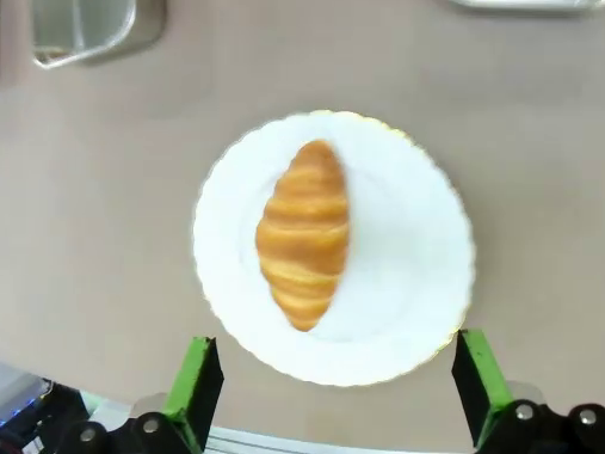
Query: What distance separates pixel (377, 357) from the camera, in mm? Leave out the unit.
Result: 334
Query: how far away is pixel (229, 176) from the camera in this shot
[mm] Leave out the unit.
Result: 331
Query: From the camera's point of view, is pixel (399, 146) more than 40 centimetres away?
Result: No
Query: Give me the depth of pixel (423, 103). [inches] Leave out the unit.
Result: 11.3
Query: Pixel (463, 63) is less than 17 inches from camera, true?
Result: Yes
